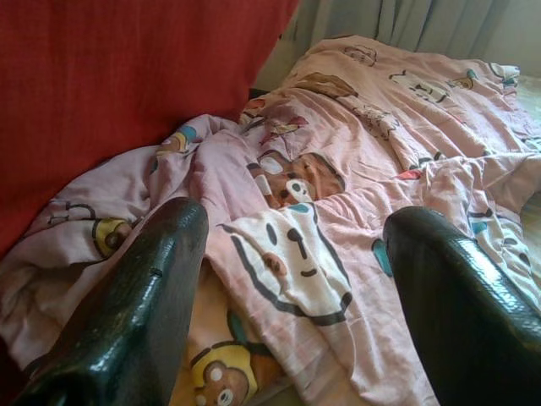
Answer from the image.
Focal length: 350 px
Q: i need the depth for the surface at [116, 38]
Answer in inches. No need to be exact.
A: Maybe 12 inches.
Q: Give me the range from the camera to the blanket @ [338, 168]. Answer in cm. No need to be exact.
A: I'd estimate 62 centimeters.
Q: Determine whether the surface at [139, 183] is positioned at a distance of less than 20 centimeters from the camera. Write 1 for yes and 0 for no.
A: 0
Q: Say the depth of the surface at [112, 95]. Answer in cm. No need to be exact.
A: Estimated at 35 centimeters.
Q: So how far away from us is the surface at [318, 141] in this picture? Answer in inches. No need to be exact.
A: Approximately 27 inches.
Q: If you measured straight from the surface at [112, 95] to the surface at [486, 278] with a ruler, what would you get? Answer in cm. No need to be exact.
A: approx 38 centimeters
